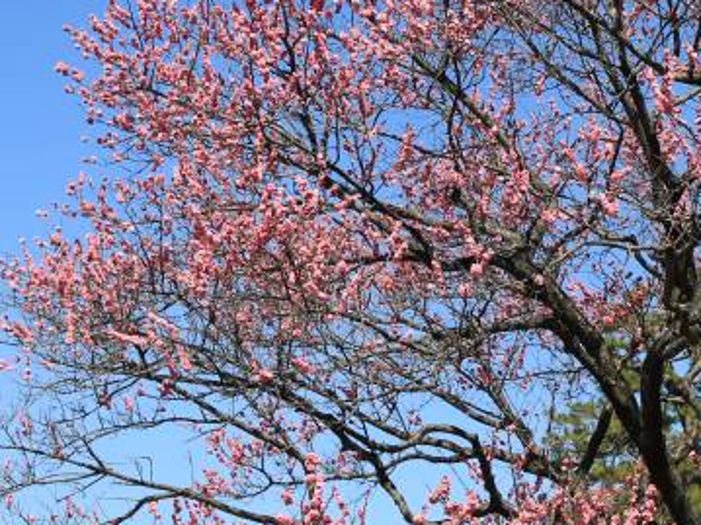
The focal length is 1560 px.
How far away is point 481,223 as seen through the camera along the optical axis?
453 inches

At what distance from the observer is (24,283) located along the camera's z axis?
531 inches

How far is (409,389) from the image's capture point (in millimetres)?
11876

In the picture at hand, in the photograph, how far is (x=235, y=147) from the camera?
472 inches

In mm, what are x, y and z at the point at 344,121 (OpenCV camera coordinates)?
(-38, -1053, 11750)

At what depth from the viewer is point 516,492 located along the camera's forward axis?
12044 millimetres

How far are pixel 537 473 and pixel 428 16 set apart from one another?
3598 mm

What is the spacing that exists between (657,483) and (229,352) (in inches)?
135

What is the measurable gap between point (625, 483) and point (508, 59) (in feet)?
12.7

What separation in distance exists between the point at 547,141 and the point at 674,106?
2024 mm

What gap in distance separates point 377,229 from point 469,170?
33.2 inches

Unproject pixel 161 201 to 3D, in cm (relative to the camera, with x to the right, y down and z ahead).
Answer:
(-148, -48, 1264)

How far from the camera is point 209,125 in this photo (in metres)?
12.0

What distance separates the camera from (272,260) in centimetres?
1178

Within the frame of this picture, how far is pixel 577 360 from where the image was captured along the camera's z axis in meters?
12.8

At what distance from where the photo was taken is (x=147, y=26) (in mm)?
12318

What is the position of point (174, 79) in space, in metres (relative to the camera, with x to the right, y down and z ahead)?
(-1.32, -1.40, 12.09)

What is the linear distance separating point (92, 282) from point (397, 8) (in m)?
3.36
